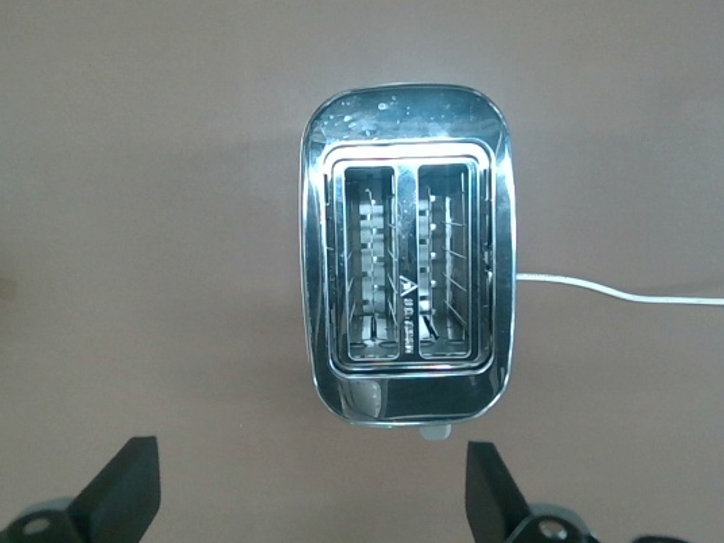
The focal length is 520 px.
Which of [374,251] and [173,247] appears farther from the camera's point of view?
[173,247]

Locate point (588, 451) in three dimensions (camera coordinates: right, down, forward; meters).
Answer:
(0.251, 0.200, 0.584)

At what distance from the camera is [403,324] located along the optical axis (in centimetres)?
38.5

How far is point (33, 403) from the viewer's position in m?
0.577

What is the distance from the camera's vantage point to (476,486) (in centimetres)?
14.2

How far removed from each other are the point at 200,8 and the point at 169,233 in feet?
0.772

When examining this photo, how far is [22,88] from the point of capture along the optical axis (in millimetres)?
539

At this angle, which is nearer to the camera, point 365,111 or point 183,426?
point 365,111

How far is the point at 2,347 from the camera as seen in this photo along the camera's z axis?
0.570 metres

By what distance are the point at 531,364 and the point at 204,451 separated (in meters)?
0.375

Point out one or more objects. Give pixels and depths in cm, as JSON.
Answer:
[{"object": "toaster", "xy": [404, 288], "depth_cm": 38.0}]

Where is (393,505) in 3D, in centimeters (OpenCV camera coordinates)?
(3.6, 26.4, 59.2)

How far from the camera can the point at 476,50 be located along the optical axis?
534 mm

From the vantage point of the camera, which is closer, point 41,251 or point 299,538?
point 41,251

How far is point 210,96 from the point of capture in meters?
0.540

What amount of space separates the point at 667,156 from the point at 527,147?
0.484 ft

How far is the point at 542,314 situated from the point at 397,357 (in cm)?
24.6

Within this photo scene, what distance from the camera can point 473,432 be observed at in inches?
22.93
